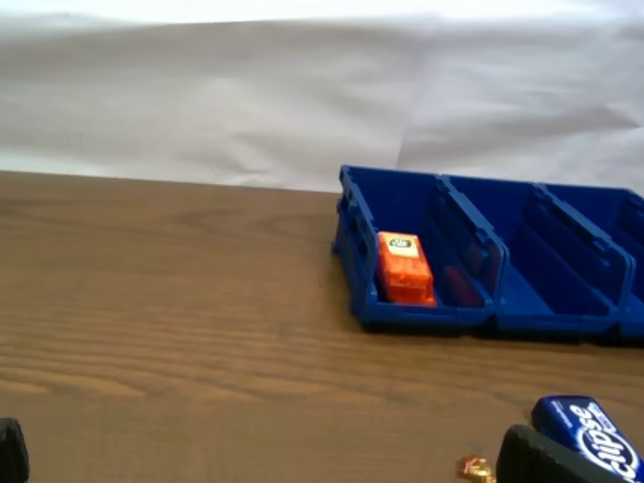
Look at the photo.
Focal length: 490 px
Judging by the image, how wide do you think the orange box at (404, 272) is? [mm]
I'd say 43 millimeters.

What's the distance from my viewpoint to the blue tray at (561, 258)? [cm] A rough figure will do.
Roughly 43 centimeters from the viewpoint.

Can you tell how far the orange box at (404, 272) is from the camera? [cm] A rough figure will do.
The orange box at (404, 272) sits about 39 centimeters away.

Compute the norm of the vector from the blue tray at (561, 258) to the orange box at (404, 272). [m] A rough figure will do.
Looks like 0.16 meters.

